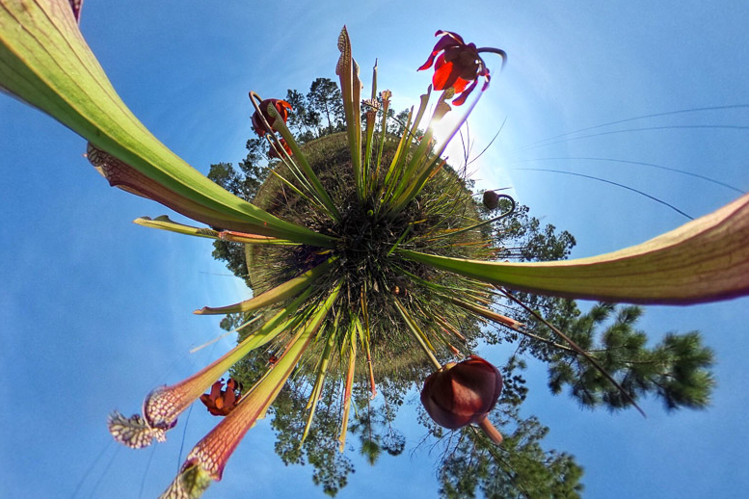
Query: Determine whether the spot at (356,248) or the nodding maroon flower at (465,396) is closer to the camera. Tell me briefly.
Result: Looks like the nodding maroon flower at (465,396).
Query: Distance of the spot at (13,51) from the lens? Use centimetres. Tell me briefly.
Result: I'd say 21.3 centimetres.
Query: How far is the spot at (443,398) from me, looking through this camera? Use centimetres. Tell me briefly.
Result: The camera is 35.8 centimetres from the spot at (443,398).
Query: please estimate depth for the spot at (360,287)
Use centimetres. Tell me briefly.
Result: 45.6 centimetres from the camera.
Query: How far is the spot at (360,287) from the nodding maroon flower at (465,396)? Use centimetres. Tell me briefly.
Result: That's roughly 13.5 centimetres.
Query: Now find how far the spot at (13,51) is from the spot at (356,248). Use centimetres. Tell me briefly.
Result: Best guess: 28.2 centimetres.
